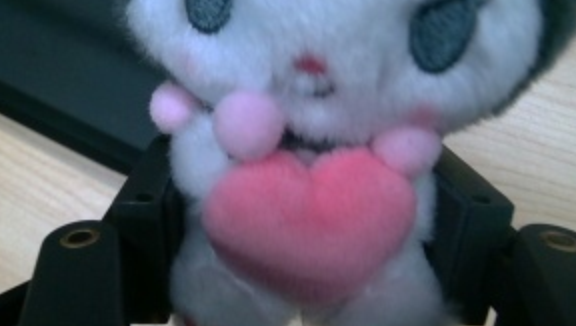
The point at (505,145): less than 84 millimetres from camera? (yes/no)
no
Length of the straight line joining the plush toy at (315,139) and the point at (531,257)?
37 millimetres
Is it the point at (127,77) or the point at (347,233) that's farther from the camera?
the point at (127,77)
how far away is the point at (505,145) from the point at (347,233)
162 millimetres
Which has the lower depth value, the point at (123,145) or the point at (233,235)?
the point at (233,235)
